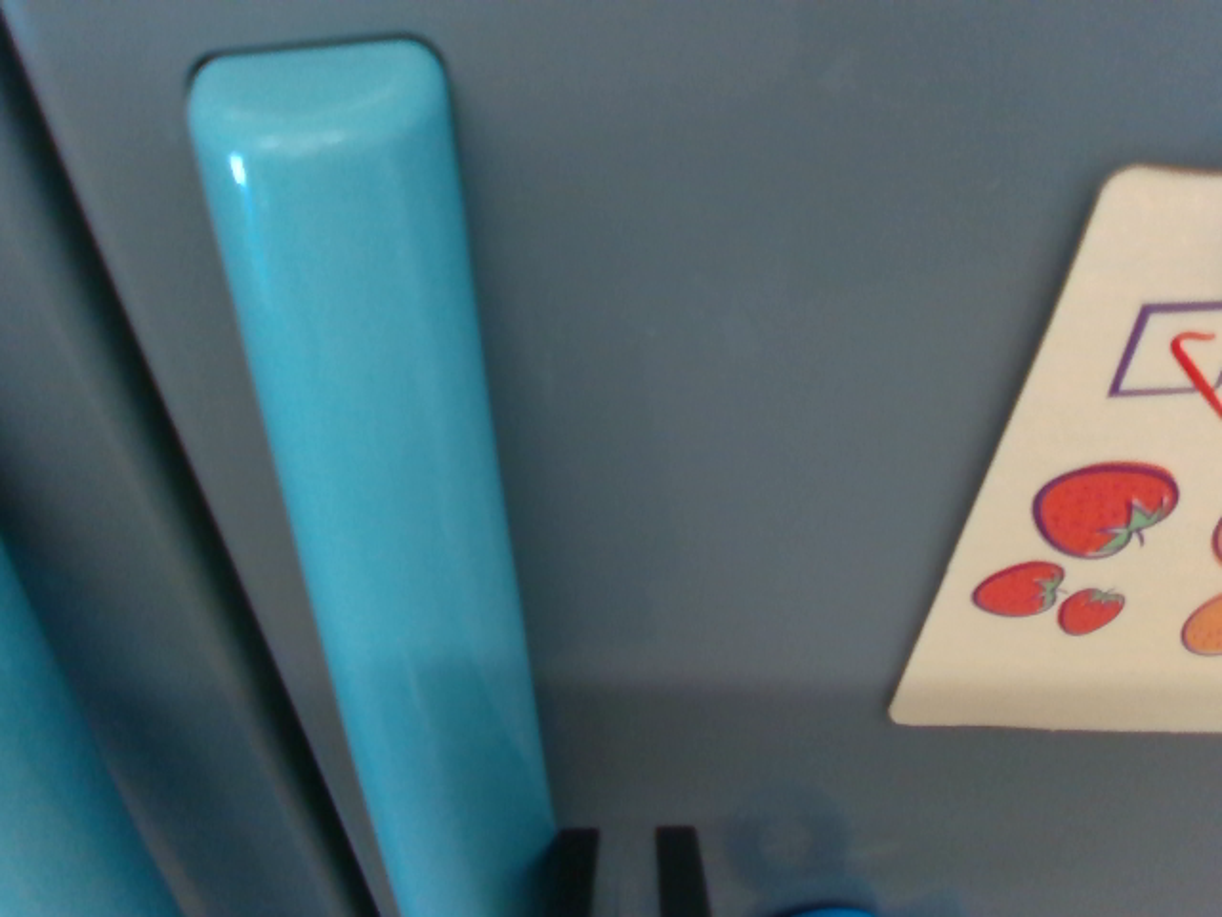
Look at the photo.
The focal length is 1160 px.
[request] What's the actual width across the strawberry sticker located at column 1020, row 591?
[reply] Roughly 0.4 inches.
[request] How far away does the strawberry sticker located at column 1020, row 591 sit from the point where this was shot?
[reply] Somewhere near 5.9 inches.
